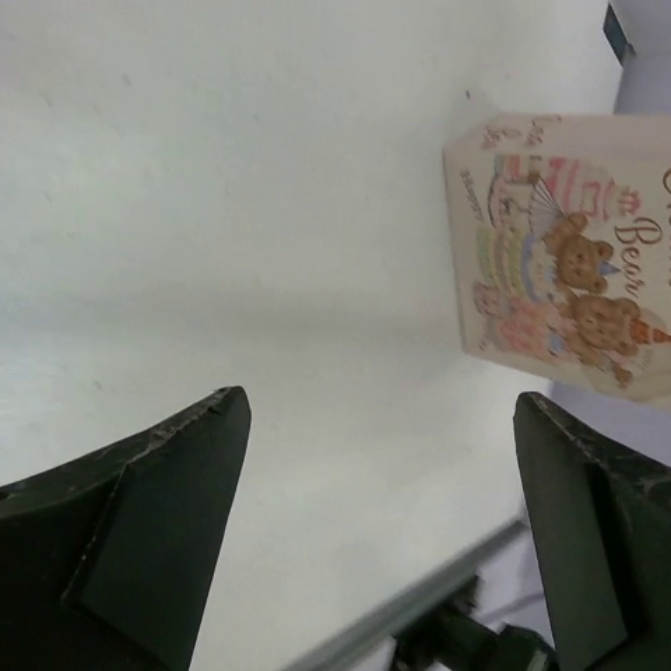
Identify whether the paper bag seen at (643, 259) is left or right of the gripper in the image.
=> right
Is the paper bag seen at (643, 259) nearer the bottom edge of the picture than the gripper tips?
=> no
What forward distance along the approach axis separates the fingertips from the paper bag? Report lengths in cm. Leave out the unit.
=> 20.8
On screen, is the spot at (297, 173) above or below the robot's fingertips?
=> above
